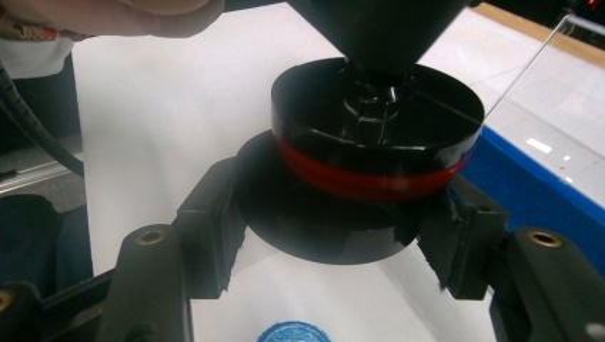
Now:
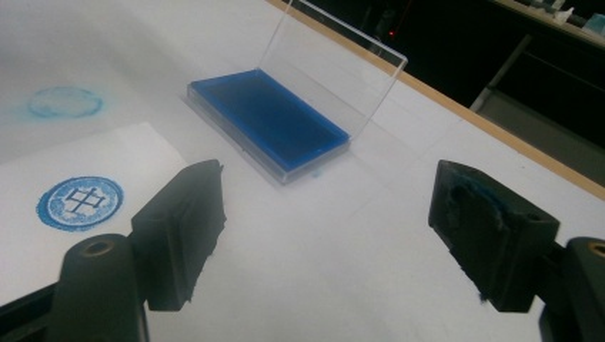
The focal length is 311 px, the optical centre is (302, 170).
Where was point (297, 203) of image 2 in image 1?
out of view
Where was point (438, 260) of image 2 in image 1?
out of view
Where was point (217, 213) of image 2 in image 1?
on the gripper
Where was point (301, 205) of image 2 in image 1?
out of view
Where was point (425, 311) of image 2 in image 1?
out of view
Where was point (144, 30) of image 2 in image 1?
hidden
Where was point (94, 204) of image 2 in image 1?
out of view
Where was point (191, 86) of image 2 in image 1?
hidden
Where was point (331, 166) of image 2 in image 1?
out of view
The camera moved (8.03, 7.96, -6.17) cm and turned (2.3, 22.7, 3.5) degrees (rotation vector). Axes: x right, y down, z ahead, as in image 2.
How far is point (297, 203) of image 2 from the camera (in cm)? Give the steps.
Match in image 1: out of view, so can't triangulate
Estimated depth ≈ 23.4 cm
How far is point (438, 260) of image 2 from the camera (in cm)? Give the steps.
Match in image 1: out of view, so can't triangulate
Estimated depth ≈ 22.9 cm
